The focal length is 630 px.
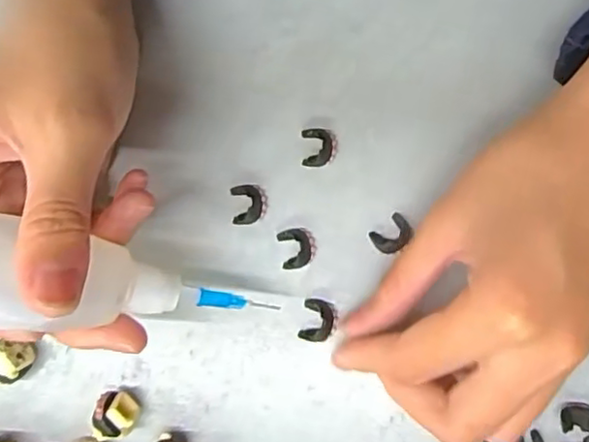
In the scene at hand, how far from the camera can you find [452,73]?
261 millimetres

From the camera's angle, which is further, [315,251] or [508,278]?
[315,251]

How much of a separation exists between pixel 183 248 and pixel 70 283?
6.8 centimetres

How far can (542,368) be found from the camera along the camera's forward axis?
7.60 inches

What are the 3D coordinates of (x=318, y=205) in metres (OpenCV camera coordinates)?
(0.010, -0.007, 0.262)

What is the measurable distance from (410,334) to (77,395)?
0.449 ft

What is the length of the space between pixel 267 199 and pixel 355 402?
8.8cm

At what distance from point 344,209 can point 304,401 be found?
0.253 ft

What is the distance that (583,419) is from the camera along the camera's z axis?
0.240m

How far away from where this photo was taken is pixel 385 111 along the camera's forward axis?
262mm

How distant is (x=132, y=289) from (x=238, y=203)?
0.204ft

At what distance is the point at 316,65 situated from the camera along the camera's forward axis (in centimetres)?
26.5

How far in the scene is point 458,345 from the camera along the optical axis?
195 millimetres

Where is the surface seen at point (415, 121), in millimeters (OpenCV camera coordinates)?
(51, -42, 261)

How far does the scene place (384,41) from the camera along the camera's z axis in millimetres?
264

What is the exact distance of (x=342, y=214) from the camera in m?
0.260

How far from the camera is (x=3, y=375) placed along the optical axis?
259mm

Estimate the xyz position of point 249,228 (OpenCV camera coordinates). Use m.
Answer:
(-0.018, 0.002, 0.264)

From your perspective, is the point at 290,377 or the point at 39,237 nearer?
the point at 39,237

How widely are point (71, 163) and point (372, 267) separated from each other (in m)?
0.119
